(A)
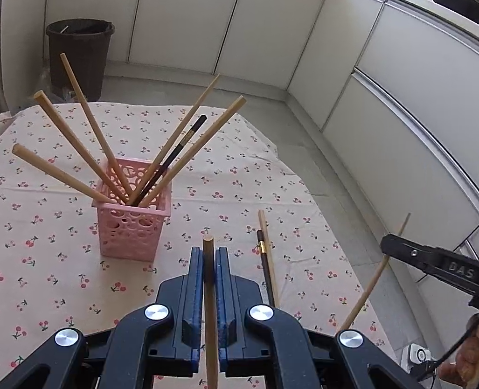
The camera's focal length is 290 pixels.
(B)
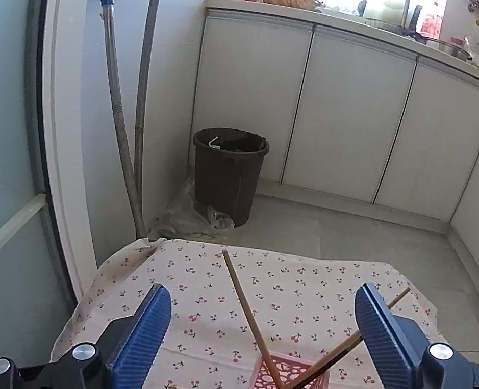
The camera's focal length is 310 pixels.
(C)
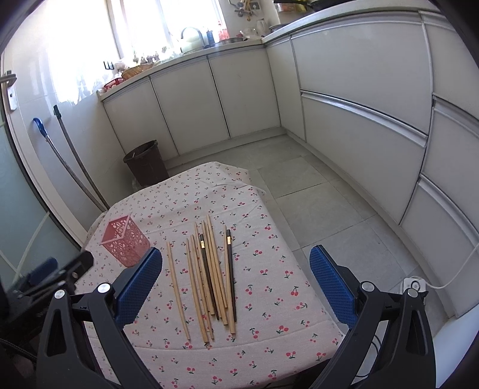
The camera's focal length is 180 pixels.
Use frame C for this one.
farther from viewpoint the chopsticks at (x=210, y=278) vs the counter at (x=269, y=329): the chopsticks
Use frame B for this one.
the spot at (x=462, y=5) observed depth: 1.18 m
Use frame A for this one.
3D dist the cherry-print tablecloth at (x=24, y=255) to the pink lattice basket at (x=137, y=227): 0.16 m
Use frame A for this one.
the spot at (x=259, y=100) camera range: 1.44 m
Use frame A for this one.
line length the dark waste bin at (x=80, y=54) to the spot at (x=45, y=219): 0.74 m
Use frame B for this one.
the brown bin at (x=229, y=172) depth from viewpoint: 1.01 m
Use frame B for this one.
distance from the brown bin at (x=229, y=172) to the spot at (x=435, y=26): 1.42 m
